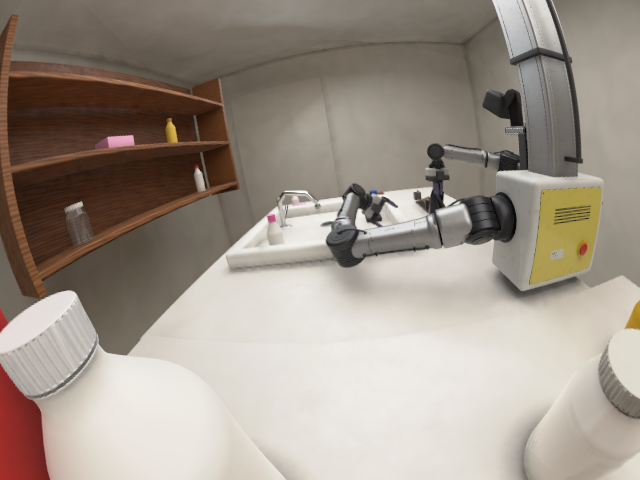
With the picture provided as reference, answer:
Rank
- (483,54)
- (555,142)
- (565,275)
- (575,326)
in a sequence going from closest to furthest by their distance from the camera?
(575,326) < (555,142) < (565,275) < (483,54)

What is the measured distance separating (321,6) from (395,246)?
2238 mm

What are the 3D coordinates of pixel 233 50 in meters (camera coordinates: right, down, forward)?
(-0.939, -2.058, 2.123)

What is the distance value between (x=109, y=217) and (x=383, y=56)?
326.7 centimetres

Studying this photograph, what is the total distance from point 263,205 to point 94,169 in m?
2.379

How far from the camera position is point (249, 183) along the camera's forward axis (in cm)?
323.2

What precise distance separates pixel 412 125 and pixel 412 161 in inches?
18.24

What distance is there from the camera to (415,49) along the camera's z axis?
244.0 cm

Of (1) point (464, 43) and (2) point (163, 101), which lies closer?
(2) point (163, 101)

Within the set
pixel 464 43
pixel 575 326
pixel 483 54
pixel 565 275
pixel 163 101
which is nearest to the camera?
pixel 575 326

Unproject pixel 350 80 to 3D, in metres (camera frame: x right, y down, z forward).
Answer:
(0.375, -1.962, 2.699)

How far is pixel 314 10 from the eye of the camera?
161.0cm

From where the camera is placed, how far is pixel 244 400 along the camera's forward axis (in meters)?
0.391

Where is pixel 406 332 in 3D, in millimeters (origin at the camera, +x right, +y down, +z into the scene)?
(189, 202, 509)

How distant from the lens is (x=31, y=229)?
0.604m

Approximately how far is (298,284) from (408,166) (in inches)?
107.18

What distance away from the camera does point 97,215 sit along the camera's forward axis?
3.377 ft

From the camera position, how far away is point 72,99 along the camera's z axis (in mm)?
684

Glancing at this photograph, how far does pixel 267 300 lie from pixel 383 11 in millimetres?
2640

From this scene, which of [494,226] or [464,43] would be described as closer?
[494,226]

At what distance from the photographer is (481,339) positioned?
16.57 inches

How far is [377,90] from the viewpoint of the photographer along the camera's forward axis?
106.69 inches

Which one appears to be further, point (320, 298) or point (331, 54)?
point (331, 54)
